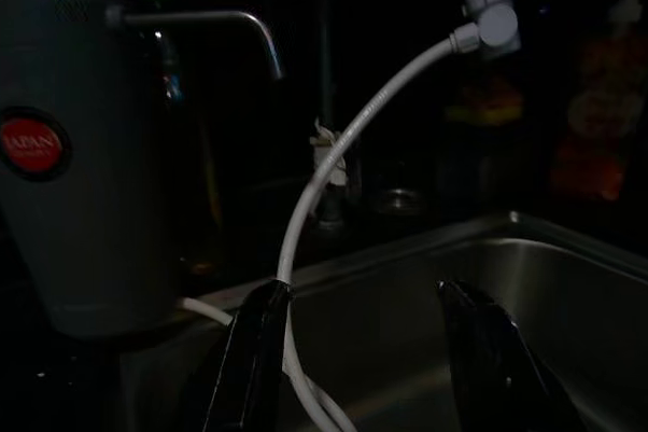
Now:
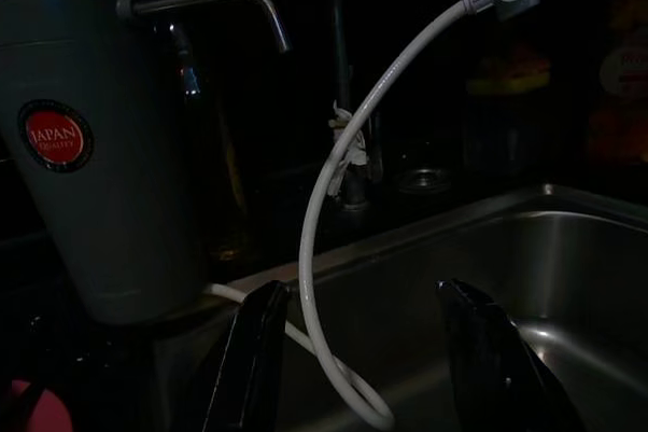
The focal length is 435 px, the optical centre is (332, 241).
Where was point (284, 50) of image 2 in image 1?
[278, 77]
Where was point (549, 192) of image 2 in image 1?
[516, 220]
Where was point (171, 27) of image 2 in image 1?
[158, 34]
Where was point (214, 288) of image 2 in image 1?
[186, 302]
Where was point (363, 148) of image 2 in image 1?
[343, 168]
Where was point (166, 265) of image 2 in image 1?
[138, 279]
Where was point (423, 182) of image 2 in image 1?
[397, 203]
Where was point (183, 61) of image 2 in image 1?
[168, 70]
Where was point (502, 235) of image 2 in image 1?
[470, 260]
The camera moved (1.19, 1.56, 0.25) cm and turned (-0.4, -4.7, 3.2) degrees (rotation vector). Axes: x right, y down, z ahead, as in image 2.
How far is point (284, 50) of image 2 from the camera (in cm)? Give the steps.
Match in image 1: (278, 77)
Lens distortion: small
With the camera's turn undone = (278, 77) rotated by (0.4, 4.7, -3.2) degrees = (305, 77)
Shift in y = 77 - 50 = 27 px
Pixels from centre = 77 - 241 = -164 px
Depth = (focal length * move down - pixels from centre * move ahead) / shift = (435 * 1.56 - (-164) * 0.25) / 27 = (678.6 - (-41)) / 27 = 719.6 / 27 = 26.7 cm
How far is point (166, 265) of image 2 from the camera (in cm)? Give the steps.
Match in image 1: (138, 279)
Lens distortion: small
With the camera's turn undone = (138, 279) rotated by (0.4, 4.7, -3.2) degrees = (182, 284)
Shift in y = 284 - 265 = 19 px
Pixels from centre = 284 - 241 = 43 px
Depth = (focal length * move down - pixels from centre * move ahead) / shift = (435 * 1.56 - 43 * 0.25) / 19 = (678.6 - 10.75) / 19 = 667.85 / 19 = 35.1 cm
